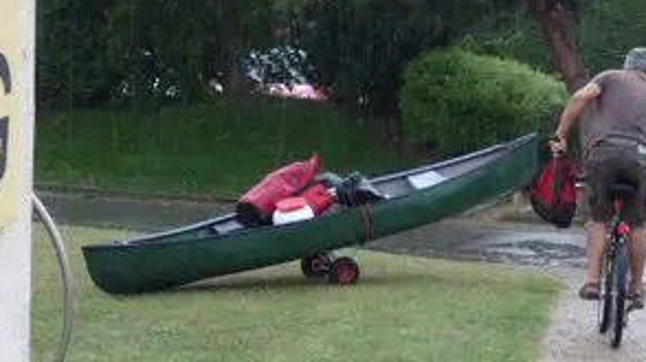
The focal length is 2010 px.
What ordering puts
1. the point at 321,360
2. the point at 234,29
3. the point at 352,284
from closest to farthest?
1. the point at 321,360
2. the point at 352,284
3. the point at 234,29

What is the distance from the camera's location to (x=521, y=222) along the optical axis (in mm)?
23066

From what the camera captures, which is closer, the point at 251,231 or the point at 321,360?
the point at 321,360

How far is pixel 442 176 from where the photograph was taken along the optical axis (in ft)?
55.0

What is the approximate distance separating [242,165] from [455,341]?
15.6m

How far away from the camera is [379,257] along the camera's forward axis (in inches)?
724

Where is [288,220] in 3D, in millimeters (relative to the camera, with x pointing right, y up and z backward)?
(-259, -301, -15335)

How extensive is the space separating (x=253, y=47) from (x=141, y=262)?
14.3 m

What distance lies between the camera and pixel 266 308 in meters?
14.3

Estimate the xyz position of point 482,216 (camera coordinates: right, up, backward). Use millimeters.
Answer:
(1862, -411, -23820)

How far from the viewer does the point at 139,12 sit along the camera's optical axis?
28395 millimetres

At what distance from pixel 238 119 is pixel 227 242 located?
1406cm

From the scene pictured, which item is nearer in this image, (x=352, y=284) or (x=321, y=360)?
(x=321, y=360)

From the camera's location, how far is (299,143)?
2806 cm

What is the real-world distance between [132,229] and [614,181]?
35.5 feet

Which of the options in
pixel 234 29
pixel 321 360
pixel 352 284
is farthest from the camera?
pixel 234 29

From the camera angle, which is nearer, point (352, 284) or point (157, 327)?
point (157, 327)

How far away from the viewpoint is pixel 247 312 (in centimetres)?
1399

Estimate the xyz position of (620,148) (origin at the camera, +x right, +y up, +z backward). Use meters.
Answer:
(1.75, 0.20, -11.99)

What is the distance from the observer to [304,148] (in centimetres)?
2786

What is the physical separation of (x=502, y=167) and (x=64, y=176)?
12.2 m

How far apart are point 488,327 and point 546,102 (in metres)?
12.0

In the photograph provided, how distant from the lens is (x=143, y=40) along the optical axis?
28.9 m
